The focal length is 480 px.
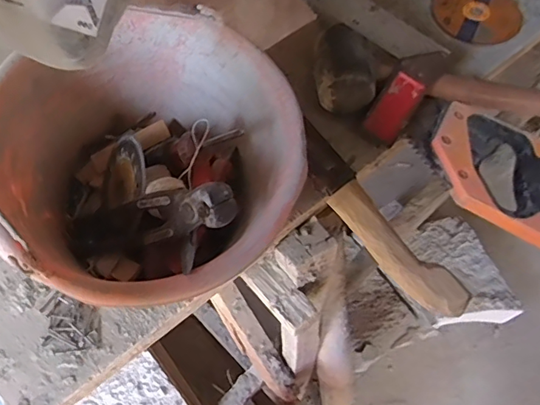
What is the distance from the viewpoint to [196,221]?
0.998ft

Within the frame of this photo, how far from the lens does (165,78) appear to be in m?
0.438

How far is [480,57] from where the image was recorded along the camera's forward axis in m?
0.618

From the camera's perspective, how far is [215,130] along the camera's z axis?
1.495 ft

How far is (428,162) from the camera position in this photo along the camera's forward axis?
542mm

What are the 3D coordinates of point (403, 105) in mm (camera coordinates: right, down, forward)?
(136, -104, 540)

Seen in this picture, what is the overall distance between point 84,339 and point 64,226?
10.6 cm

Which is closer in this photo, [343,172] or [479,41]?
[343,172]

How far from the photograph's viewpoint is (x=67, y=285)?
0.279 m

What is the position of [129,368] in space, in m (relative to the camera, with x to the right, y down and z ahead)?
(-0.287, 0.334, 0.934)

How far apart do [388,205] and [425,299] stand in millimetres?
1071

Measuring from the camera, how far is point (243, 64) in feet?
1.279

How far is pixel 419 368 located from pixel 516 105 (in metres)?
0.994

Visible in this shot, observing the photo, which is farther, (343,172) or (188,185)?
(343,172)

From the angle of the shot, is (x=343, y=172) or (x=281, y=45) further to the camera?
(x=281, y=45)

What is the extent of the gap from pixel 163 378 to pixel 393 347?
69.8 cm

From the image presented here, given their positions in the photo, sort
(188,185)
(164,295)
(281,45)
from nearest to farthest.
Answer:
(164,295) → (188,185) → (281,45)

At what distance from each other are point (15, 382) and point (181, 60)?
0.322 meters

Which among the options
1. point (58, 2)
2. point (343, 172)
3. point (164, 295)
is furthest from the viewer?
point (343, 172)

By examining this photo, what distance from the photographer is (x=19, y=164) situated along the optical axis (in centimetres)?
35.8

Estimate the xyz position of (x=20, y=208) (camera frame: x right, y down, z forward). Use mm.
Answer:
(-191, 5, 339)

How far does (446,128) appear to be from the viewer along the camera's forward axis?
0.554 metres

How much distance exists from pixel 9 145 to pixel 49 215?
7.6cm
